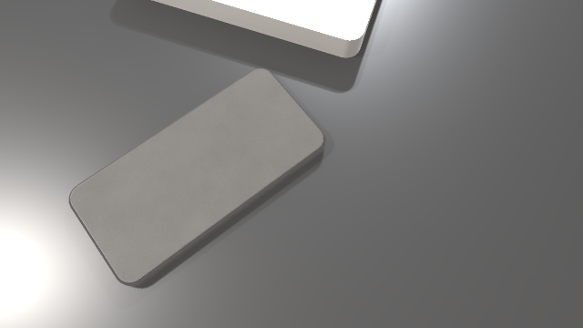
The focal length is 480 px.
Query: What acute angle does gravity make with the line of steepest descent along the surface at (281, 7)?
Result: 90°
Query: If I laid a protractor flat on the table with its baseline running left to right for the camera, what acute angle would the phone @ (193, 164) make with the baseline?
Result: 38°
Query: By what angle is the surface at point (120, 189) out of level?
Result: 0°
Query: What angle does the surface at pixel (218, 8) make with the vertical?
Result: 0°
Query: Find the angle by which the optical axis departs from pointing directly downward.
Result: 20°
